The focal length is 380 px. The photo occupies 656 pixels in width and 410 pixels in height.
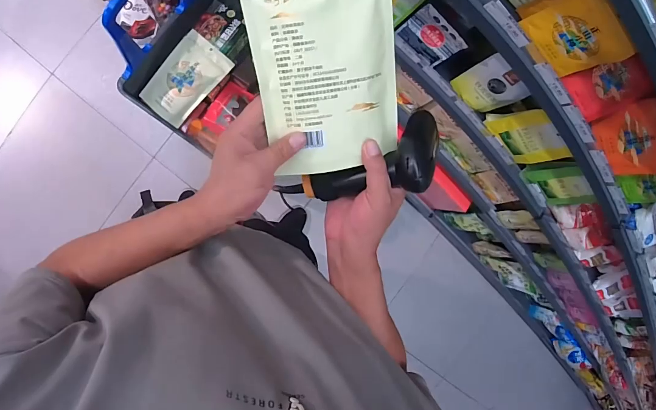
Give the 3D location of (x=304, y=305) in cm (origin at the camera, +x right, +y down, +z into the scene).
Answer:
(-2.1, 9.9, 35.7)

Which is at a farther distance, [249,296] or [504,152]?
[504,152]

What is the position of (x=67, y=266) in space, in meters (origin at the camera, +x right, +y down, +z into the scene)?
(-0.270, 0.071, 0.321)

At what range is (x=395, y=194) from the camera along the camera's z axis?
40.5 cm

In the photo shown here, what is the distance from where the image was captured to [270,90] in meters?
0.333

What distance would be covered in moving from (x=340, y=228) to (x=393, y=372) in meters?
0.163

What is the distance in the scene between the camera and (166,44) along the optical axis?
789 mm

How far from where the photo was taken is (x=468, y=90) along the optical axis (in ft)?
2.687

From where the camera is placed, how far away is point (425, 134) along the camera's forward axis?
15.98 inches

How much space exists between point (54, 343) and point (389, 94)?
0.372 meters

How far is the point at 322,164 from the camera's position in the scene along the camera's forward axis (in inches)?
14.94

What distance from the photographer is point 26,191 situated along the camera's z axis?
113.0 centimetres

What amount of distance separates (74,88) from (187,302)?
1.357 metres

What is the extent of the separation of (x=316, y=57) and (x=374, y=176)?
0.132 m

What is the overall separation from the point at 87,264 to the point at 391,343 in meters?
0.377

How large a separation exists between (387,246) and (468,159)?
71.2 cm

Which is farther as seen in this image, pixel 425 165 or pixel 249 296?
pixel 425 165

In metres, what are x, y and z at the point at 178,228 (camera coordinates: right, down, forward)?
(-0.148, 0.024, 0.351)

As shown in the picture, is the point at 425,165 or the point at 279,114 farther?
the point at 425,165

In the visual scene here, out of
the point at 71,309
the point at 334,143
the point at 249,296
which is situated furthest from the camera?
the point at 334,143

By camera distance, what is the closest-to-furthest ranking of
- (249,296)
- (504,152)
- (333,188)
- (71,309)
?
(71,309), (249,296), (333,188), (504,152)

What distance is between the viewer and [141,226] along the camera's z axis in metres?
0.350

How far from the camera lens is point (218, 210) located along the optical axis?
0.339 metres
